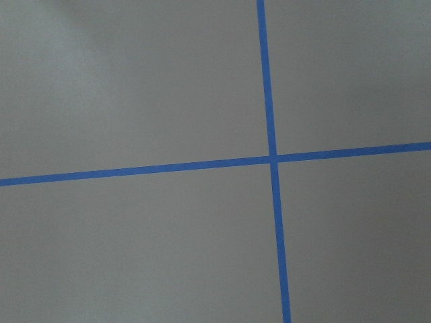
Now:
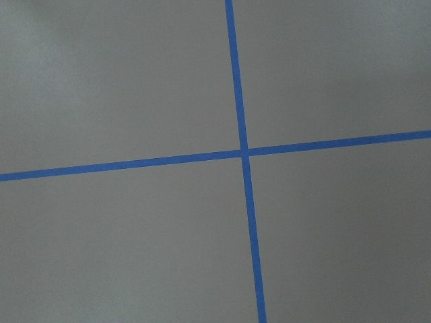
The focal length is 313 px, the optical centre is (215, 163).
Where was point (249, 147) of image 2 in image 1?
[278, 153]
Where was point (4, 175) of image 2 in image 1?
[39, 176]
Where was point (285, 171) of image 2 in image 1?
[314, 179]
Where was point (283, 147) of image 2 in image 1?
[312, 154]
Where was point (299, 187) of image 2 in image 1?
[328, 195]
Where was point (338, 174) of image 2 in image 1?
[368, 183]
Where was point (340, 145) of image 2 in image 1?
[371, 153]
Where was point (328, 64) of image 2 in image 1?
[360, 71]
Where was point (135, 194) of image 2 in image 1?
[164, 197]
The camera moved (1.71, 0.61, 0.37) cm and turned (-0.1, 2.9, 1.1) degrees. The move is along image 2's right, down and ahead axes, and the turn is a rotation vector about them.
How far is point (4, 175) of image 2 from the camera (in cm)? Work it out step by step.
In image 1: (39, 176)
Lens distortion: small
With the camera's turn undone = (39, 176) rotated by (0.1, -2.9, -1.1) degrees = (18, 179)
Shift in x = 18 − 4 = 14 px
Pixels from centre = 18 − 215 = -197 px
Depth = (focal length × move right − pixels from centre × move ahead) / shift = (313 × 1.71 − (-197) × 0.37) / 14 = (535.23 − (-72.89)) / 14 = 608.12 / 14 = 43.4 cm
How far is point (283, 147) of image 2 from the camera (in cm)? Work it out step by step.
In image 1: (312, 154)
Lens distortion: small
With the camera's turn undone = (312, 154) rotated by (0.1, -2.9, -1.1) degrees = (295, 152)
Shift in x = 295 − 283 = 12 px
Pixels from centre = 295 − 215 = 80 px
Depth = (focal length × move right − pixels from centre × move ahead) / shift = (313 × 1.71 − 80 × 0.37) / 12 = (535.23 − 29.6) / 12 = 505.63 / 12 = 42.1 cm
